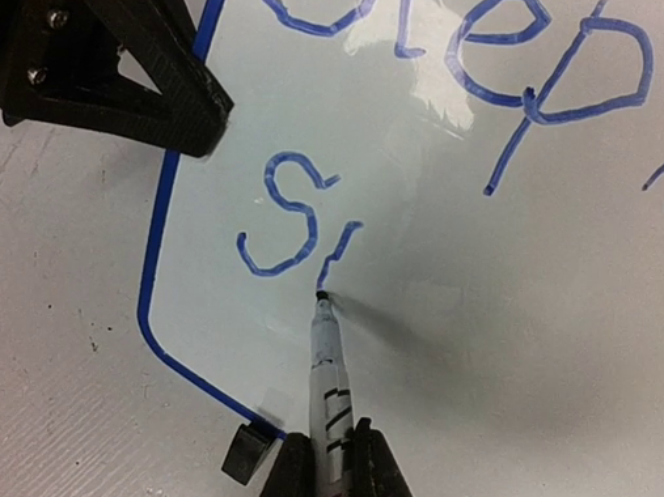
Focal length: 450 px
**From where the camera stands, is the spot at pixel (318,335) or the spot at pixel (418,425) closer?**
the spot at pixel (318,335)

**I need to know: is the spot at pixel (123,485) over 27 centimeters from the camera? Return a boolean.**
false

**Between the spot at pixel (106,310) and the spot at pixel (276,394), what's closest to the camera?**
the spot at pixel (276,394)

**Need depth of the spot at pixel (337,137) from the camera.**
11.8 centimeters

